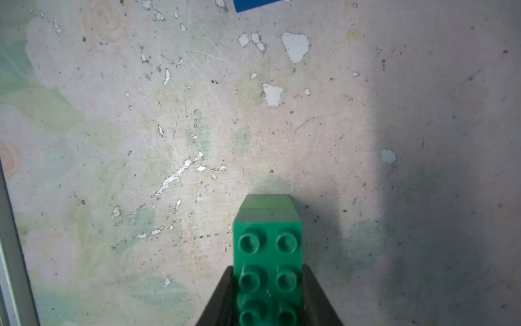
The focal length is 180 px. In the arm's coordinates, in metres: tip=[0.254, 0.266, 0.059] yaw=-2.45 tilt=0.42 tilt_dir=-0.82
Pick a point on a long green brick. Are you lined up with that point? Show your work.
Long green brick: pixel (268, 242)
Spot straight below the gripper: (264, 272)
Offset right in the picture ≈ 0.002 m
Offset up in the picture ≈ 0.022 m
Picture right, in the arm's axes = (cos(yaw), sin(yaw)) = (cos(-2.45), sin(-2.45)) = (-0.770, -0.638)
Picture up, in the arm's axes = (-sin(yaw), cos(yaw)) = (0.638, -0.770)
Move = offset right × picture right + offset up × picture up = 0.002 × (-0.770, -0.638) + 0.022 × (0.638, -0.770) = (0.012, -0.018) m
Target = tip + move = (0.254, 0.266) + (0.012, -0.018) = (0.266, 0.248) m
Length of the move = √(0.012² + (-0.018)²) = 0.022 m
Lined up (within 0.02 m)? 0.022 ≥ 0.02, so no
